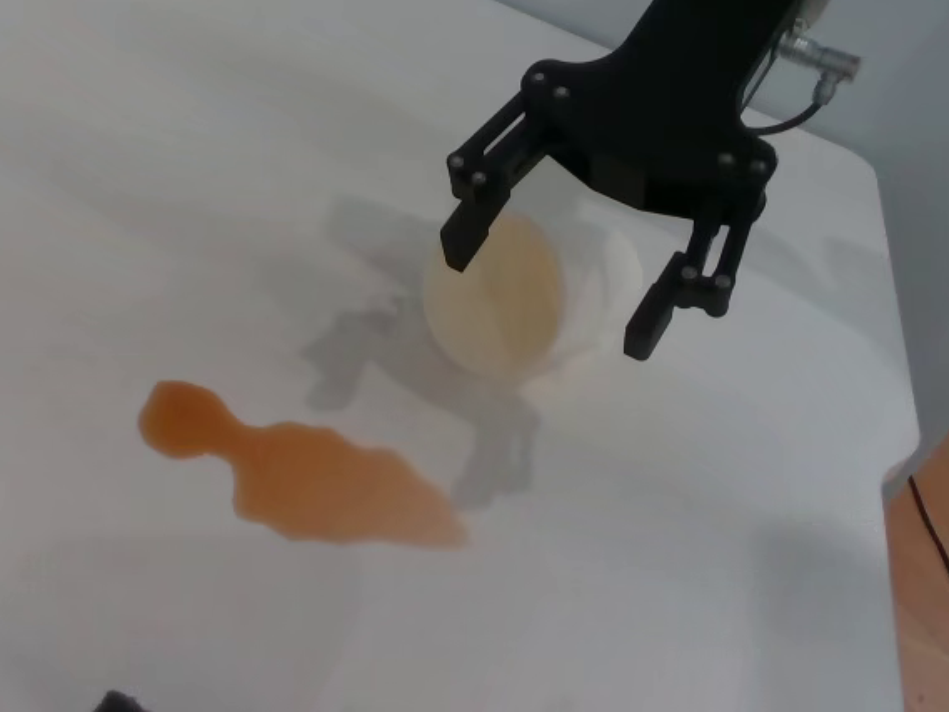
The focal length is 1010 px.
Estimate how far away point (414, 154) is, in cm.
58.1
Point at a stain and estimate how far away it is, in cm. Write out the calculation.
Position in the image: (307, 482)
Opposite edges: (141, 429), (466, 534)
Apparent size = sqrt((466 - 141)**2 + (534 - 429)**2) = 342 px
Physical size ~ 11.8 cm
Distance = focal length * physical size / apparent size = 1010 * 11.8 / 342 = 34.8 cm
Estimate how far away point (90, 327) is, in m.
0.38
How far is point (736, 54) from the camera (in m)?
0.34
